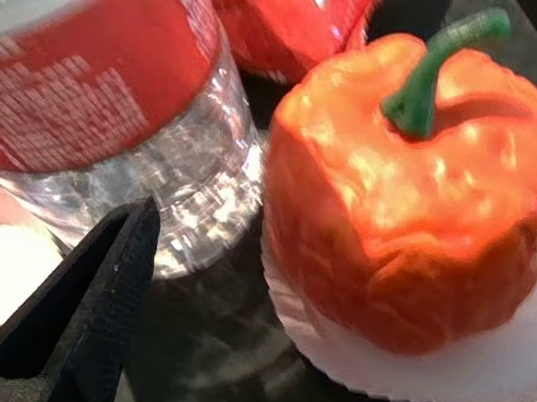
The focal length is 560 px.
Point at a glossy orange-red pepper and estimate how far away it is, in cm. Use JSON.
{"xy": [415, 221], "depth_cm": 11.1}
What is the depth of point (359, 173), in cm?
11.7
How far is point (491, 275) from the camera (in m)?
0.115
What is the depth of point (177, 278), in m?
0.166
